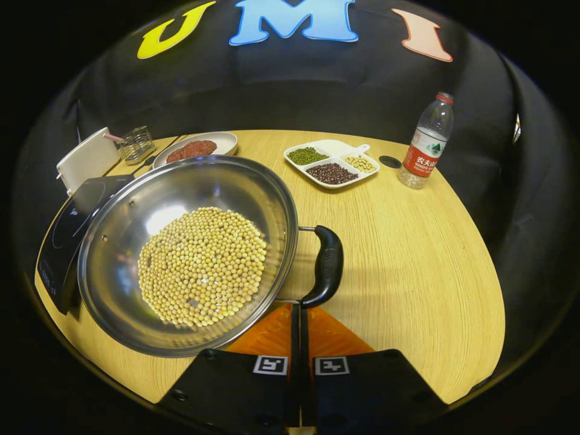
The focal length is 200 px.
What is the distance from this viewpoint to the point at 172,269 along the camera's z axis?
195 millimetres

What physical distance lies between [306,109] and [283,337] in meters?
0.57

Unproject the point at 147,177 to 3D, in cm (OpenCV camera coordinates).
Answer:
(-21.8, -7.0, 23.0)

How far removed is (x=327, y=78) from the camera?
15.23 inches

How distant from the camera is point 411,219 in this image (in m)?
0.26

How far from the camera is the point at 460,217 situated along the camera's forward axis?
26.0cm

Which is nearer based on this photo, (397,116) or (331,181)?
(331,181)

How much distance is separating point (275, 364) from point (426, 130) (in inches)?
14.69

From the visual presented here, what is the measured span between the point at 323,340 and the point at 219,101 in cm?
65.8

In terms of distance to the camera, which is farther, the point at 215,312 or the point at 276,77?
the point at 276,77

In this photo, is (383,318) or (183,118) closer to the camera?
(383,318)

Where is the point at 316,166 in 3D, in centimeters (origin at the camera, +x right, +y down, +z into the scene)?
(4.7, -10.6, 34.1)

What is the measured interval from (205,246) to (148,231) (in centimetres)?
10.5

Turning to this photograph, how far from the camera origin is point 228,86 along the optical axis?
0.43m

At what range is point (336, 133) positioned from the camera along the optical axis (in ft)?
1.69

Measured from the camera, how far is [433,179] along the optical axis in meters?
0.34

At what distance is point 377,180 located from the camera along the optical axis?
13.14 inches
